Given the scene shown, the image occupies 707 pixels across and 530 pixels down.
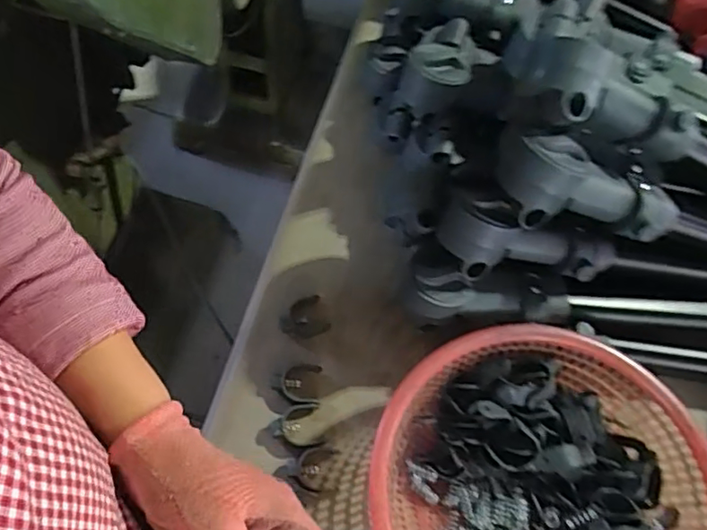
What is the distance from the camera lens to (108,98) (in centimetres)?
105.4

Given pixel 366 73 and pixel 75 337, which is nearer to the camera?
pixel 75 337

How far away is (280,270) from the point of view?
64.5 centimetres

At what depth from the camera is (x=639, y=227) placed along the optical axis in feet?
1.656

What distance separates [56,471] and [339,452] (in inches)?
14.95

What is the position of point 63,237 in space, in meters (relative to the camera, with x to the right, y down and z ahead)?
(-0.174, -0.016, 0.325)

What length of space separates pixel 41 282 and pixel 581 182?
0.410 metres

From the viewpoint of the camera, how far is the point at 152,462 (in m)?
0.283

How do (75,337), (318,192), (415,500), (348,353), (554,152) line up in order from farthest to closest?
(318,192), (348,353), (415,500), (554,152), (75,337)

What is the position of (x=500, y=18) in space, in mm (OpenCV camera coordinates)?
(168, -286, 710)

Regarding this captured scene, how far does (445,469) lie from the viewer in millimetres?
547

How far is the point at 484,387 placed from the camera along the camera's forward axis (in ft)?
1.788

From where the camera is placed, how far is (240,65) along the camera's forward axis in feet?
4.686

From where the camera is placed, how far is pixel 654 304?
0.599 metres

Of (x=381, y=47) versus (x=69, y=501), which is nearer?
(x=69, y=501)

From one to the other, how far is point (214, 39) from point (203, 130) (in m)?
0.622

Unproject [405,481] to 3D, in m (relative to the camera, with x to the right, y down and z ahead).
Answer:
(0.051, 0.217, 0.549)

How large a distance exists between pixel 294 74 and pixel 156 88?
469mm

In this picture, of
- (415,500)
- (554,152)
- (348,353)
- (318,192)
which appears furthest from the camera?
(318,192)

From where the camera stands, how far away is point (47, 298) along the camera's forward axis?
0.303 m

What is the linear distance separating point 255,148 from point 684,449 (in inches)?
51.10

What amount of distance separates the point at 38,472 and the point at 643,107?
1.717 ft

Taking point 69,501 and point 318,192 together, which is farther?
point 318,192
